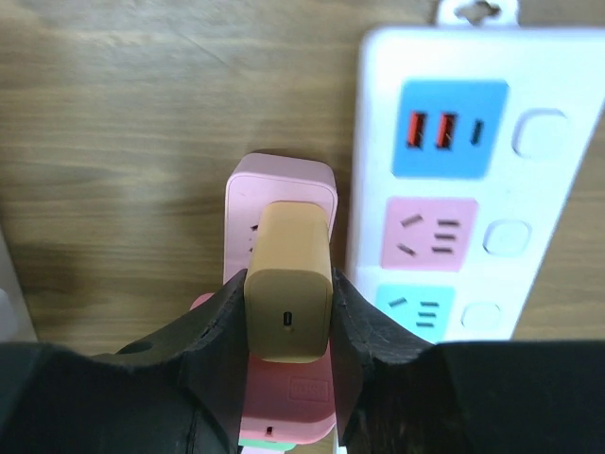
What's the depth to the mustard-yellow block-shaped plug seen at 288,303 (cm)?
about 11.6 cm

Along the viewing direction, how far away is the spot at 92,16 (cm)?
about 13.9 cm

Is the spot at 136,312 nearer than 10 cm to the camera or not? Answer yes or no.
no

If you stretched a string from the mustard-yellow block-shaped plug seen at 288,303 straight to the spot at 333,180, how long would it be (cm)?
about 5.6 cm

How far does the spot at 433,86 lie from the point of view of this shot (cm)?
about 11.4 cm

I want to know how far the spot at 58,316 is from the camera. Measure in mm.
about 229 mm

